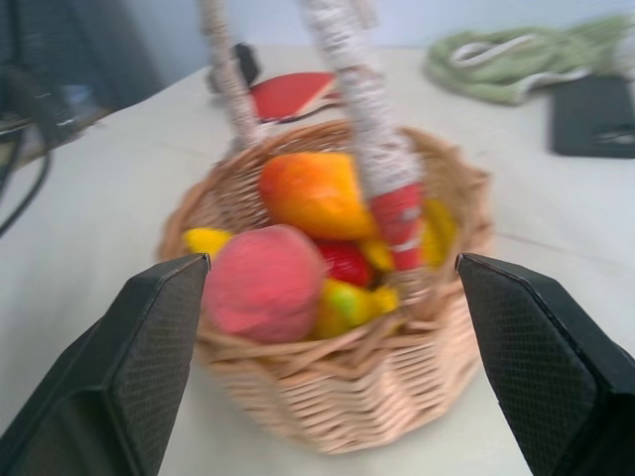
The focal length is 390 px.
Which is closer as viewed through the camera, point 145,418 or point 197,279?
point 145,418

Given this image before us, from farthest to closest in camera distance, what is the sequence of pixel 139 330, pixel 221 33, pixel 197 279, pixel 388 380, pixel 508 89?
1. pixel 508 89
2. pixel 221 33
3. pixel 388 380
4. pixel 197 279
5. pixel 139 330

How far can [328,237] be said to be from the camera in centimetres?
25.3

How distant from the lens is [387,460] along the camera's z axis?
7.93 inches

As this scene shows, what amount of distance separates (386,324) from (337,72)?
3.55 inches

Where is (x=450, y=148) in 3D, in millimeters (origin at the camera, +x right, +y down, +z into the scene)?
(87, -55, 243)

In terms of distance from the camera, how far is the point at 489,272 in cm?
8.7

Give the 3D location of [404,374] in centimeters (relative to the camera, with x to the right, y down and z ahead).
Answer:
(3.8, 5.7, 16.1)

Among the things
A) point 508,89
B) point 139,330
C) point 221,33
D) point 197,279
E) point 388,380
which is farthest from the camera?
point 508,89

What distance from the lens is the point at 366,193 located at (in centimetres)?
13.2

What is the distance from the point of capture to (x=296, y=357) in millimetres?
155

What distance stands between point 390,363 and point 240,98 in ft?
0.64

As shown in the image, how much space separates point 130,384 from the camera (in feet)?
0.19

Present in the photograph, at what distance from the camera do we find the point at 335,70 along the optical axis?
115 mm

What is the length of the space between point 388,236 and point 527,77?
0.41 meters

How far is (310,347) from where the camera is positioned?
15.3cm

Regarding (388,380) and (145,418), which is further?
(388,380)

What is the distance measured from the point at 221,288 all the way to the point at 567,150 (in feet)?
1.13

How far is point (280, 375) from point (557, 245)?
9.13 inches

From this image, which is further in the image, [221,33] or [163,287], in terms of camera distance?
[221,33]

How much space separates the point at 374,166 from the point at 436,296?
56 millimetres

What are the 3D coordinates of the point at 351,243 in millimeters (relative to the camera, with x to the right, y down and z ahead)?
(27, 4, 258)

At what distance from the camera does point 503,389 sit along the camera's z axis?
79 millimetres
